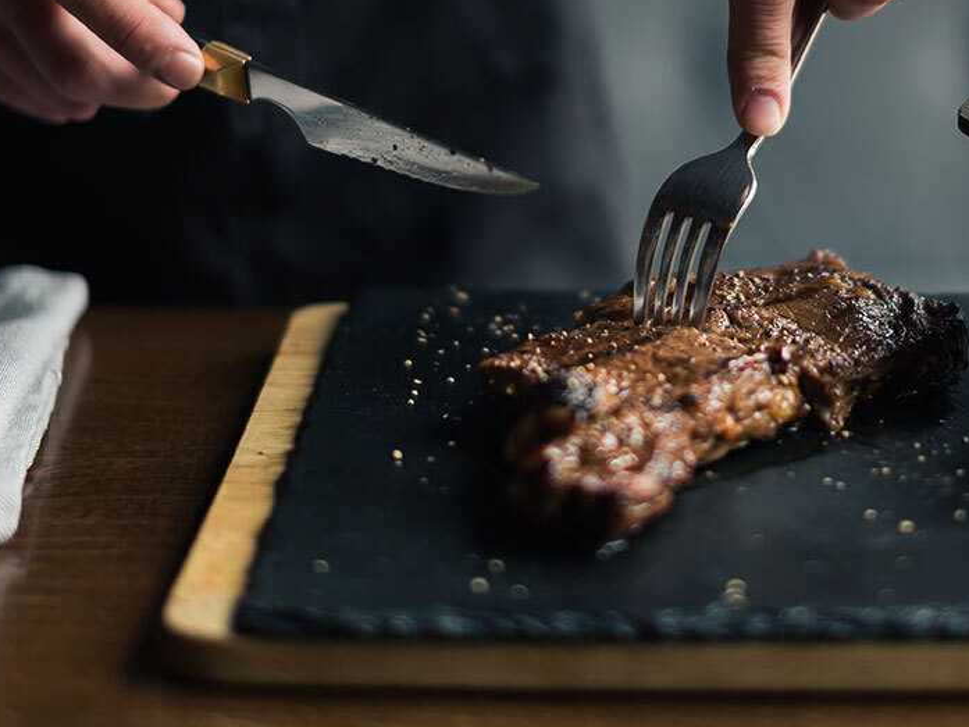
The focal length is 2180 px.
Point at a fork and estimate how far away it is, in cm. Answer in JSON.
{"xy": [711, 193], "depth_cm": 64.2}
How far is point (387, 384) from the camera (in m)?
0.651
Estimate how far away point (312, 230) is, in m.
0.846
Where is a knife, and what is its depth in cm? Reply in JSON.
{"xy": [352, 127], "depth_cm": 64.8}
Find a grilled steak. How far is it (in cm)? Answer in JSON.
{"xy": [702, 385], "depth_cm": 59.8}
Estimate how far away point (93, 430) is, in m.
0.646
